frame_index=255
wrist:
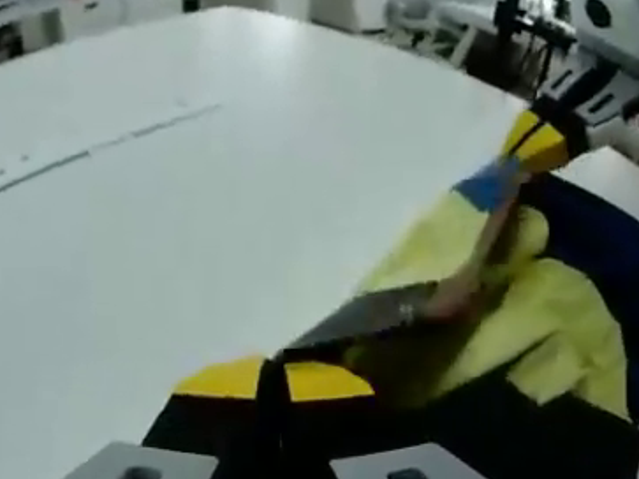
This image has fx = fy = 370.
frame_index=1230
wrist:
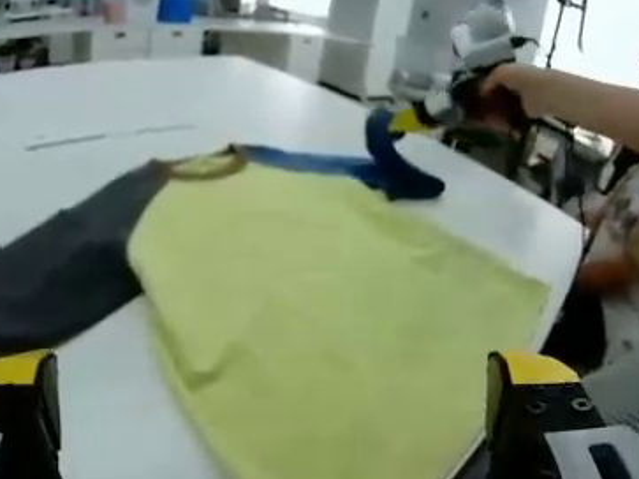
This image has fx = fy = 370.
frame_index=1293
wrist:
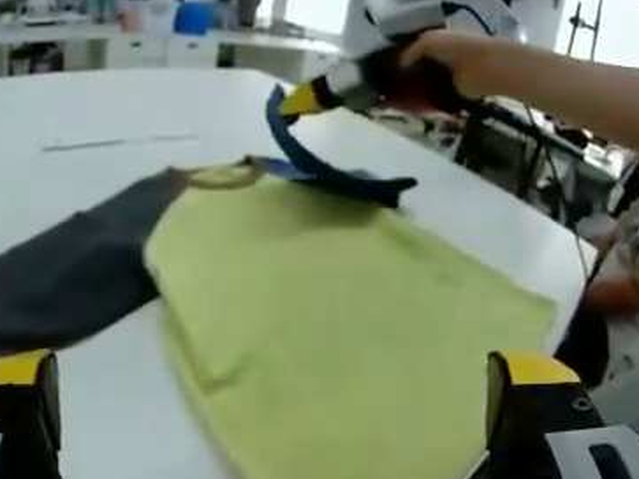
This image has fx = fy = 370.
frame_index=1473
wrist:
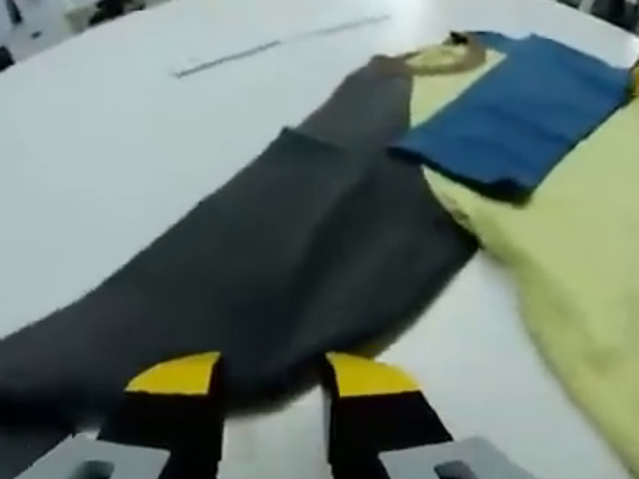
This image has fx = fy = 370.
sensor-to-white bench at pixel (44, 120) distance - 36 centimeters
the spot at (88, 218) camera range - 22 centimeters
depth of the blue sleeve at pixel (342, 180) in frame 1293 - 45 centimeters
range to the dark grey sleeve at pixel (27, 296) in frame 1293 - 22 centimeters
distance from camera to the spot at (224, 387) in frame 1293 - 22 centimeters
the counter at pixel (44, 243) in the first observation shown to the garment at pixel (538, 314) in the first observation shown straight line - 34 centimeters
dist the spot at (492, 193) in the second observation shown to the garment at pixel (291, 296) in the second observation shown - 45 centimeters
